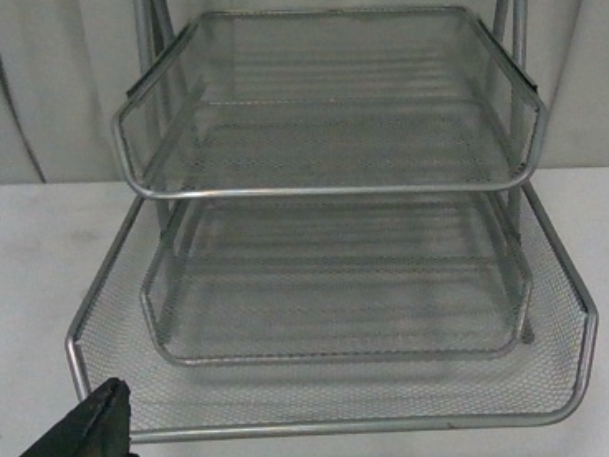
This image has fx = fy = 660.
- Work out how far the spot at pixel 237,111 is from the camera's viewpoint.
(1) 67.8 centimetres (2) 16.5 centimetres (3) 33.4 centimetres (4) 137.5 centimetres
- 1
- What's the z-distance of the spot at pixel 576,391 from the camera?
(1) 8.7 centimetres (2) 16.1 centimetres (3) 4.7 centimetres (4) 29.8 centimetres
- 4
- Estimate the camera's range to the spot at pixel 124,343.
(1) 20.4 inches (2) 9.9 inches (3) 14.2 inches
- 3
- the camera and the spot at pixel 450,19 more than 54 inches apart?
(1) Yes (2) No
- 2
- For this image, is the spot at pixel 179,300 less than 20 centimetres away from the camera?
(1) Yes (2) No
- 2
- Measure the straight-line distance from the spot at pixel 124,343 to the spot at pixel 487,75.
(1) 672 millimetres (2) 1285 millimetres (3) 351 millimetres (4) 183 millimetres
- 3
